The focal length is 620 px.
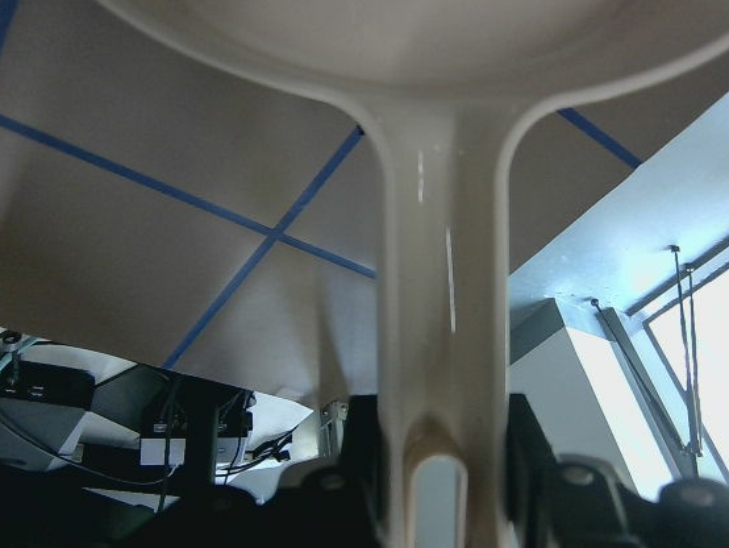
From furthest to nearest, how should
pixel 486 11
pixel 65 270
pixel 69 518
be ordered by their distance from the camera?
pixel 69 518, pixel 65 270, pixel 486 11

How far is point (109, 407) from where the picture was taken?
0.82 meters

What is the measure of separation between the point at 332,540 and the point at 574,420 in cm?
166.9

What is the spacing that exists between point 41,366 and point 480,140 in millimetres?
758

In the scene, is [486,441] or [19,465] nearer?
[486,441]

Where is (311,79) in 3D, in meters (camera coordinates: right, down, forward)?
(-0.013, -0.048, 0.152)

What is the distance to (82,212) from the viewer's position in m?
0.51

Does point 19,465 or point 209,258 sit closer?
point 209,258

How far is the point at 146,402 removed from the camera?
823 millimetres

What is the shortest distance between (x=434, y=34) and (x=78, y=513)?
708 mm

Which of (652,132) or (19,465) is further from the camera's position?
(19,465)

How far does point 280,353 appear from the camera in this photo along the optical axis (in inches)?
26.86

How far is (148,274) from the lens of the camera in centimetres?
57.1

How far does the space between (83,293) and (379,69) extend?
47.4cm

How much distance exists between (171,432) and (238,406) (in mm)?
91

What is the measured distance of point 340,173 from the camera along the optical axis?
20.16 inches

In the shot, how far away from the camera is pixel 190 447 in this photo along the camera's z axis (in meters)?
0.77

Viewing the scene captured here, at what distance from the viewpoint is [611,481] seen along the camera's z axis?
0.11m

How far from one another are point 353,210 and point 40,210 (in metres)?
0.25

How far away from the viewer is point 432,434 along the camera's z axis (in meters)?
0.14

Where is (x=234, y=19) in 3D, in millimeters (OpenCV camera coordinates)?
(-39, -77, 188)

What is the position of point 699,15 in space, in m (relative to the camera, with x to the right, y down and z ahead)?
(0.092, -0.071, 0.164)

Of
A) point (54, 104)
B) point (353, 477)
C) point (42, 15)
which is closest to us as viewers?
point (353, 477)
